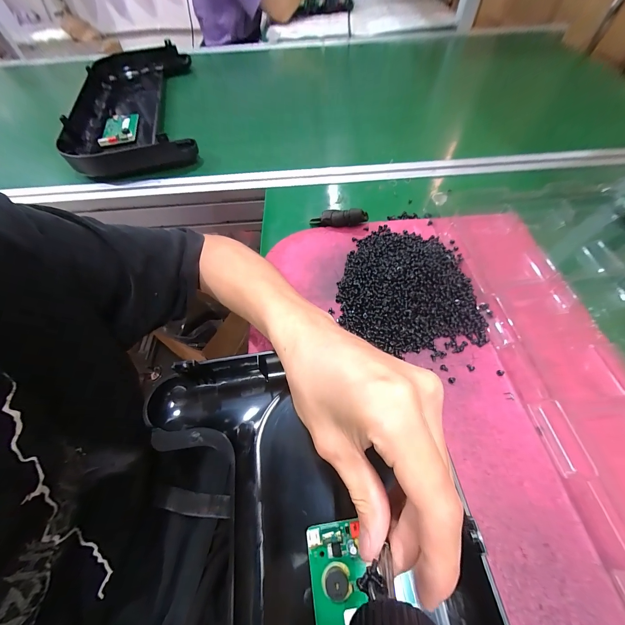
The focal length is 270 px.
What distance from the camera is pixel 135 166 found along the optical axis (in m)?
0.429

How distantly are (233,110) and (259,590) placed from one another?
124.9 centimetres

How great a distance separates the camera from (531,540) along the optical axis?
0.580 ft

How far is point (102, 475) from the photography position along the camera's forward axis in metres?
0.267

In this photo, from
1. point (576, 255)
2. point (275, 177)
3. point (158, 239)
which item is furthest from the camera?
point (275, 177)

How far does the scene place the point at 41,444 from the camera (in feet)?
0.650

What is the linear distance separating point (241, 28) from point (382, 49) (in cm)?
50.4

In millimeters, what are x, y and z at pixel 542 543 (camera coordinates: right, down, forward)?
(152, 152, 176)

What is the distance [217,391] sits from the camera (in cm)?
22.5

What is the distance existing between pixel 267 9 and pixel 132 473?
1195 millimetres

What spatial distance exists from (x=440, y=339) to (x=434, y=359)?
0.022 m

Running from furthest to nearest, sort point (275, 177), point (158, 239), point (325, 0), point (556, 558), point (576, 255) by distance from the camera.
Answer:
point (325, 0) > point (275, 177) > point (576, 255) > point (158, 239) > point (556, 558)

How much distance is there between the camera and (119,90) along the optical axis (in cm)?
64.0

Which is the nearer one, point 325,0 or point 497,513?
point 497,513

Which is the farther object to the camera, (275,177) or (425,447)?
(275,177)

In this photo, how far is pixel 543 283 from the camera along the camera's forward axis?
28.0cm

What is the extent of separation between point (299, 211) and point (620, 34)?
4.192 ft

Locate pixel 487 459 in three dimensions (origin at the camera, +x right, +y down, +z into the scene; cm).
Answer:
(13.3, 11.1, 20.2)

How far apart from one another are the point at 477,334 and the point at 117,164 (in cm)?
56.1

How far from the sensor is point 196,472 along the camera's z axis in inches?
14.13

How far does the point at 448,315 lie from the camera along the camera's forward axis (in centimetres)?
25.7

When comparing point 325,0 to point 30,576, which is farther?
point 325,0

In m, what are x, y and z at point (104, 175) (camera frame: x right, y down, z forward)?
(-0.334, -0.221, 0.429)
